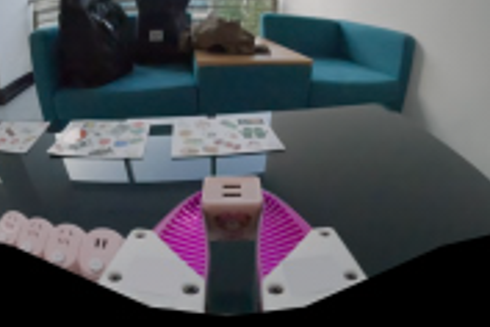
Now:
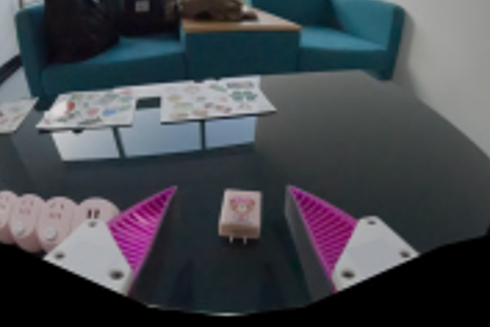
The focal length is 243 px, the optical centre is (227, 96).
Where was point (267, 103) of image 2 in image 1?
[276, 141]
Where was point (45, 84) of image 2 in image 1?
[58, 109]
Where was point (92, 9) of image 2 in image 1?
[106, 36]
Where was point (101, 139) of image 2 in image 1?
[112, 168]
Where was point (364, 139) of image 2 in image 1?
[370, 177]
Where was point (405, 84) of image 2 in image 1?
[415, 116]
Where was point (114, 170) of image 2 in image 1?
[124, 202]
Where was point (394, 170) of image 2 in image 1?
[398, 207]
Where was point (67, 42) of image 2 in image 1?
[81, 68]
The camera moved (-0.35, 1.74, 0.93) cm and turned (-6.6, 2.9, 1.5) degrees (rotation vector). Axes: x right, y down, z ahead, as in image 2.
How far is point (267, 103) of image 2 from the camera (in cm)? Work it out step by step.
Same point in image 1: (276, 141)
Lens distortion: small
Corrected for the turn = (276, 141) rotated by (6.6, -2.9, -1.5) degrees = (263, 111)
Disparity in y = 111 - 103 = 8 px, too small to triangulate
Depth: about 47.1 cm
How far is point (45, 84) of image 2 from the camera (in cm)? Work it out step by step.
Same point in image 1: (58, 109)
Lens distortion: too large to triangulate
Depth: about 75.7 cm
